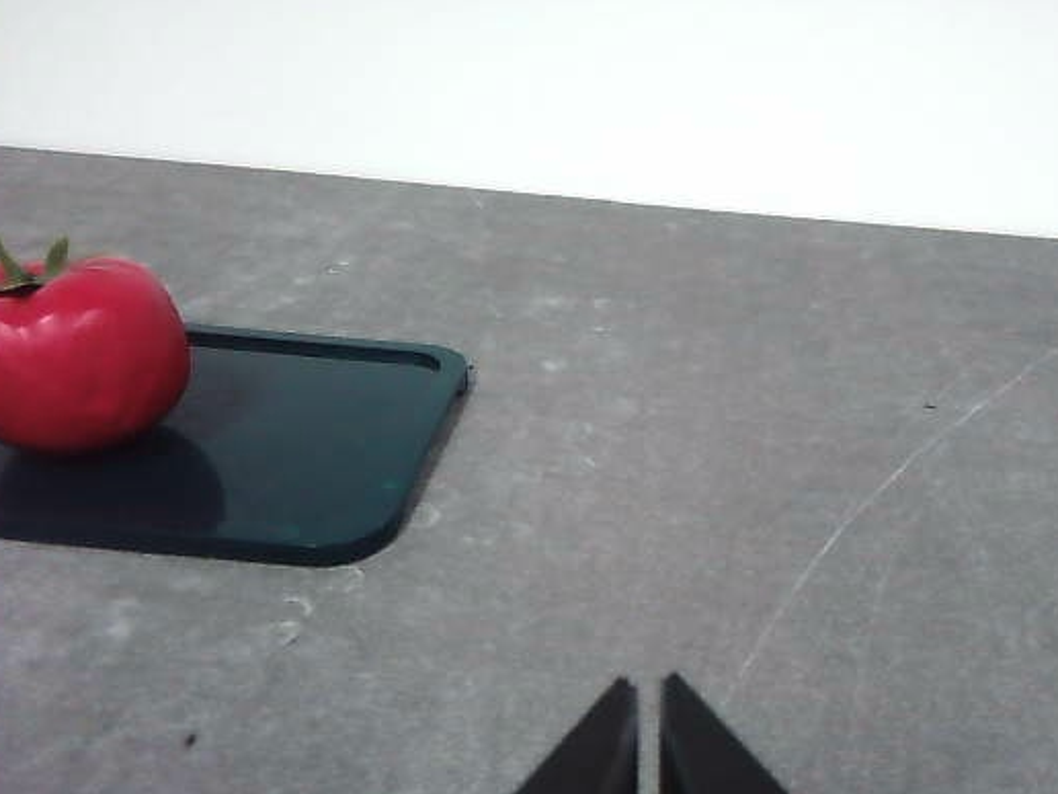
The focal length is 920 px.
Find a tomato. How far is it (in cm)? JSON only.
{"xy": [74, 351], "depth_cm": 32.2}
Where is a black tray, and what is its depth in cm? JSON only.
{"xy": [281, 458], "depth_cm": 36.6}
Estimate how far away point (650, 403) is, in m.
0.436
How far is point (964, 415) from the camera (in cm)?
45.1
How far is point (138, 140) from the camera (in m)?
0.689
